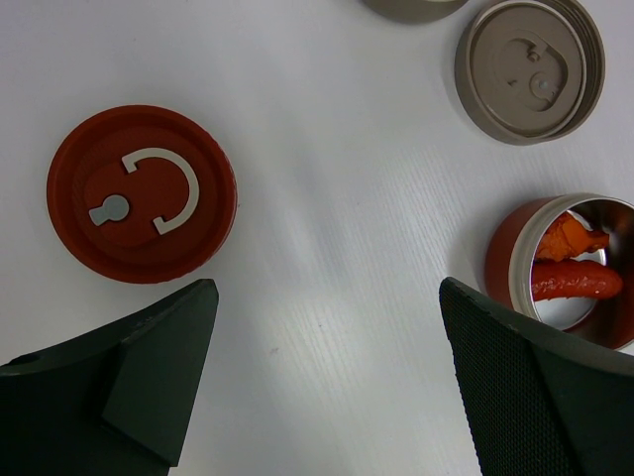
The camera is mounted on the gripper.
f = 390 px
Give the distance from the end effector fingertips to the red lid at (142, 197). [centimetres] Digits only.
16.0
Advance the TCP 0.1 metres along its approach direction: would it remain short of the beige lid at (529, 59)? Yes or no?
yes
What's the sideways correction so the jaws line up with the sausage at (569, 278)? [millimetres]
177 to the right
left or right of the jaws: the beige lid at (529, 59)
right
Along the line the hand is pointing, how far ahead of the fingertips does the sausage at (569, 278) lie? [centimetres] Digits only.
7.7
